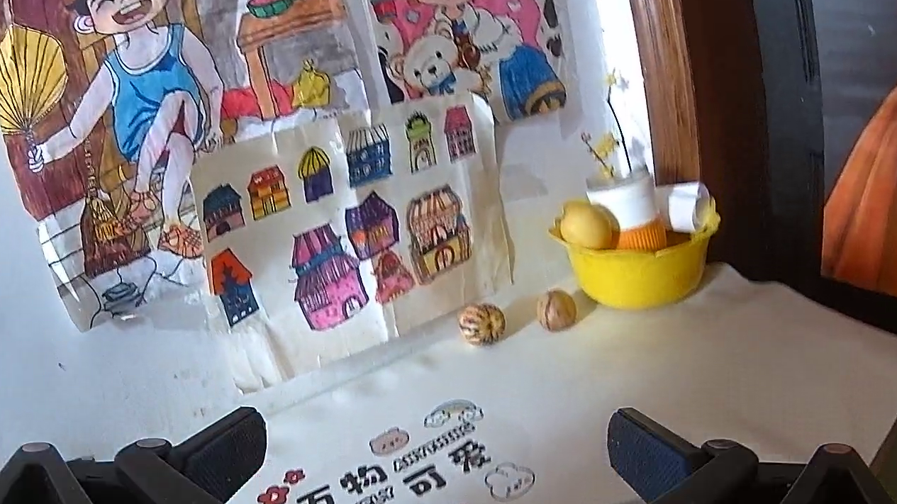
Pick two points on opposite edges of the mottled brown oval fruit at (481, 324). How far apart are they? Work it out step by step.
Actual size ≈ 5.4 cm
Endpoints: (458, 324), (505, 324)
Apparent size = 505 - 458 = 47 px
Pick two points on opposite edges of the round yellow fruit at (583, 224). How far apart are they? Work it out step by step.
Actual size ≈ 6.3 cm
Endpoints: (561, 219), (615, 232)
Apparent size = √((615 - 561)² + (232 - 219)²) = 56 px
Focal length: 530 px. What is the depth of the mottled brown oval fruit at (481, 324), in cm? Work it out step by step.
Depth = focal length × actual size / apparent size = 530 × 5.4 / 47 = 60.9 cm
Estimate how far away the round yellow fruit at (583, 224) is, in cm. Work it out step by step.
Depth = focal length × actual size / apparent size = 530 × 6.3 / 56 = 59.6 cm
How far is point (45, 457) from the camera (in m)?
0.071
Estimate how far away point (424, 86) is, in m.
0.566
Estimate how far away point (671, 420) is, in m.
0.438
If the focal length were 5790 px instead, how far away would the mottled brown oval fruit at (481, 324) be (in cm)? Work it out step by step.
Depth = focal length × actual size / apparent size = 5790 × 5.4 / 47 = 665.2 cm
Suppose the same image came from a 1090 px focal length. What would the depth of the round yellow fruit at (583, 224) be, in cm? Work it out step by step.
Depth = focal length × actual size / apparent size = 1090 × 6.3 / 56 = 122.6 cm
